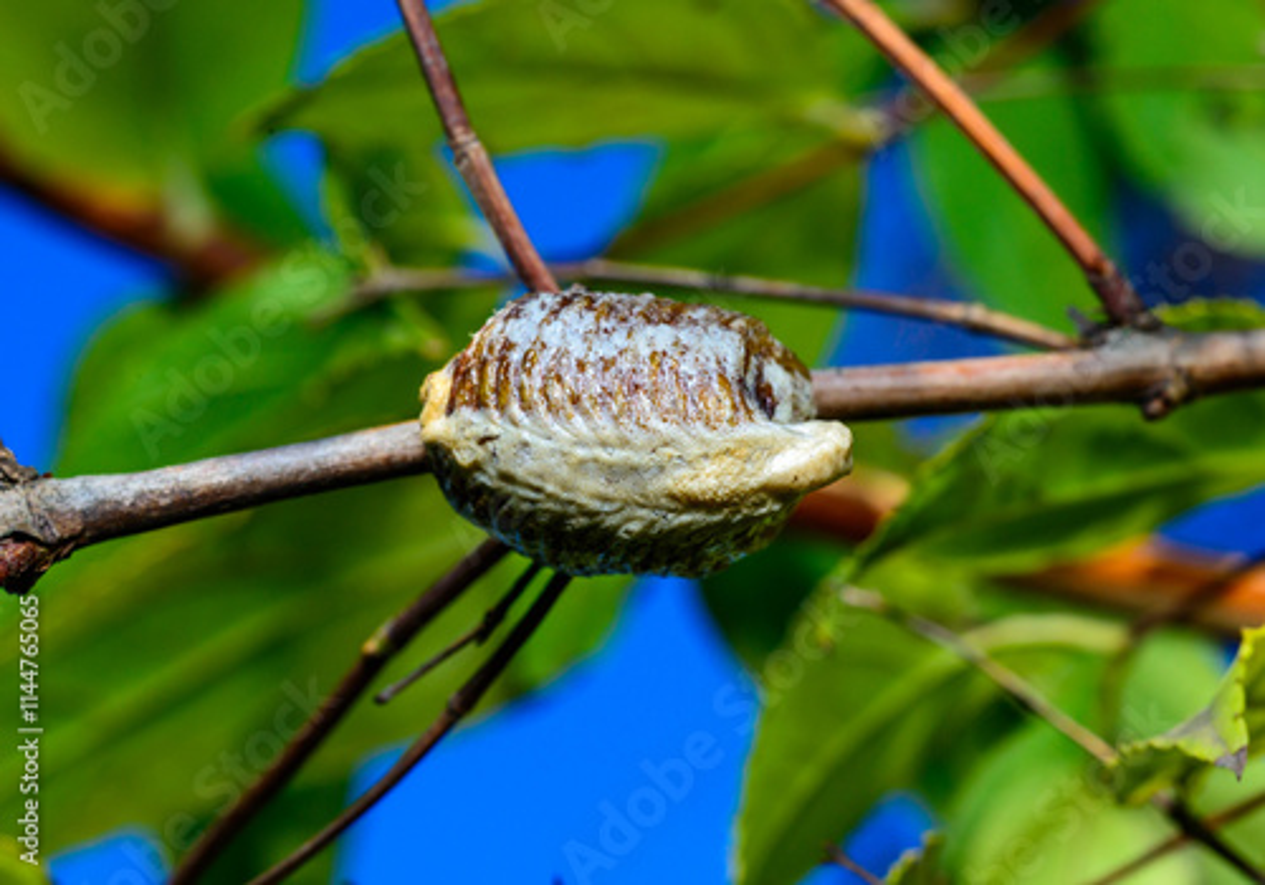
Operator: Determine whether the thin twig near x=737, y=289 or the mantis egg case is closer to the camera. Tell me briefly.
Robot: Should be the mantis egg case.
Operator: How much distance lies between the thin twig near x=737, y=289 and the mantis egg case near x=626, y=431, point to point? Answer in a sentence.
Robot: The distance is about 4 centimetres.
